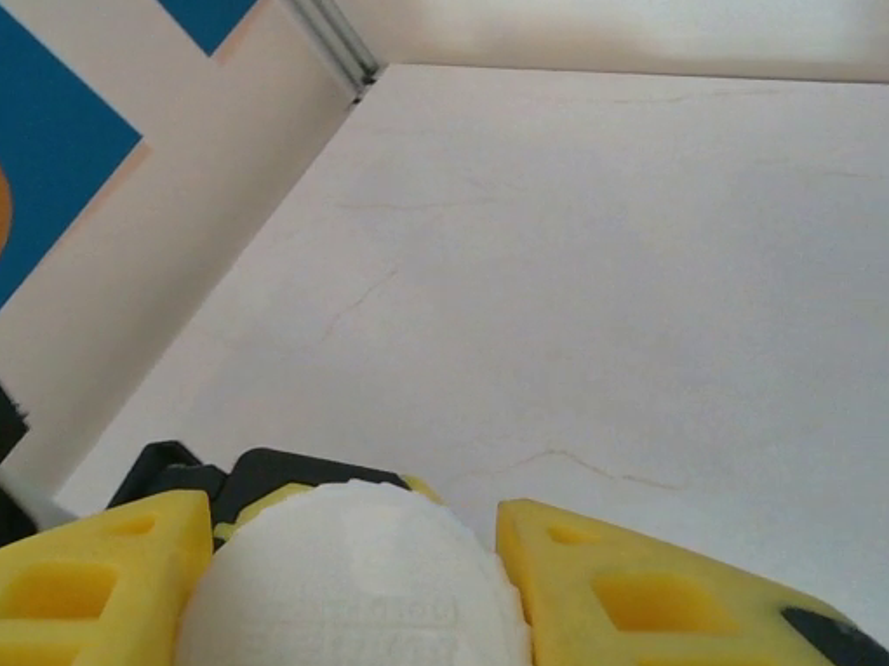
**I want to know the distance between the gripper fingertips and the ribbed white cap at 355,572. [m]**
I estimate 0.020 metres.

